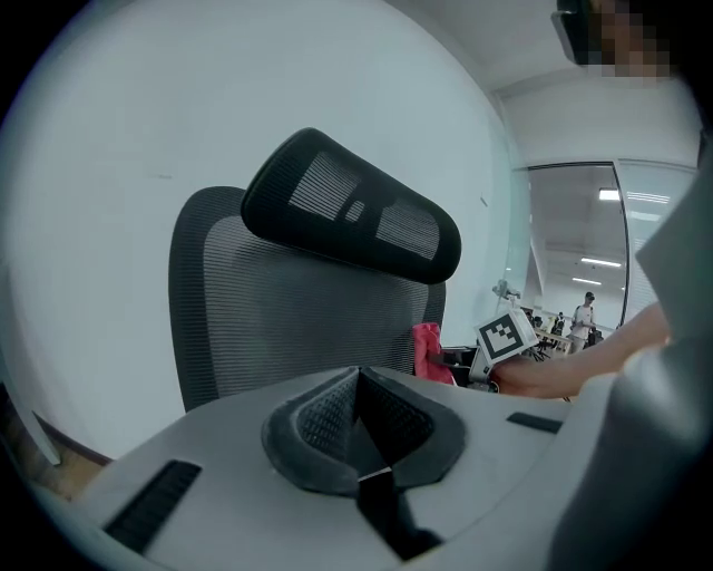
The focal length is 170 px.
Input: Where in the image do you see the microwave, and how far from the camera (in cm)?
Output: No microwave visible
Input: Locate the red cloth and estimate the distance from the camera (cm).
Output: (422, 359), 31.4 cm
